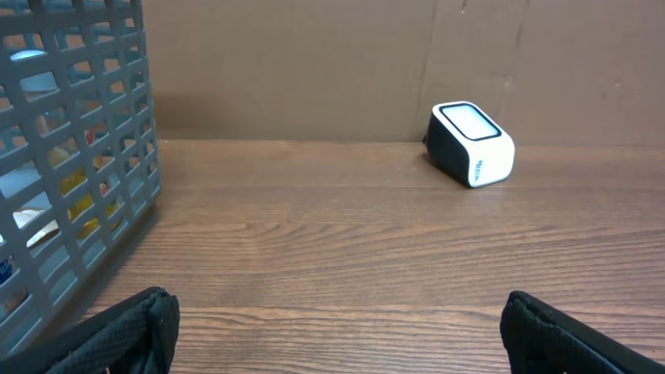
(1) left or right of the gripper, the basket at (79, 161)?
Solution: left
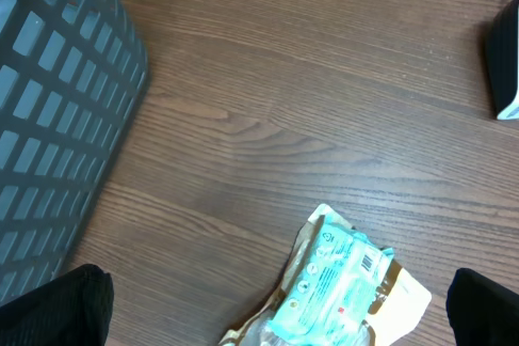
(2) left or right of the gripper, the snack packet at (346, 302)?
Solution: right
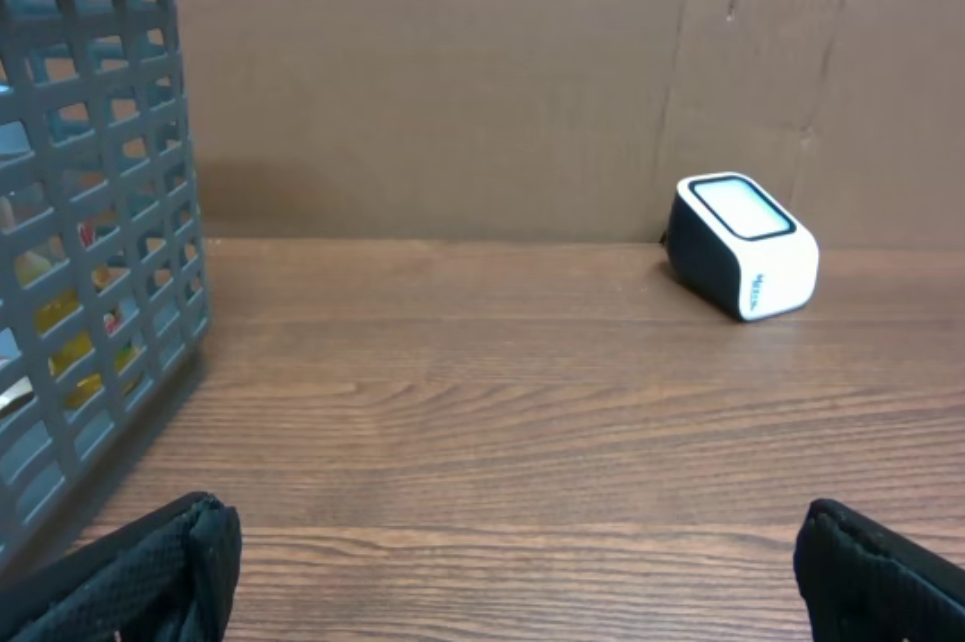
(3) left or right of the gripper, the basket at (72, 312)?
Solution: left
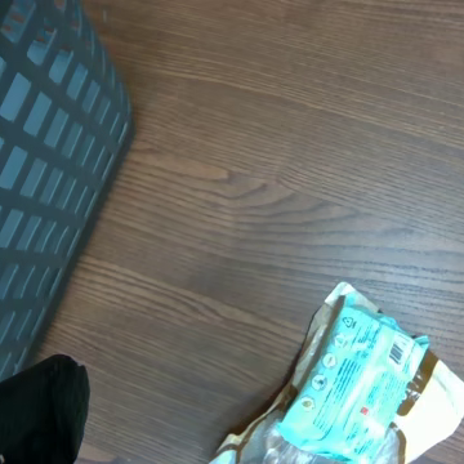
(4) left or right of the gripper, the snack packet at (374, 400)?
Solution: right
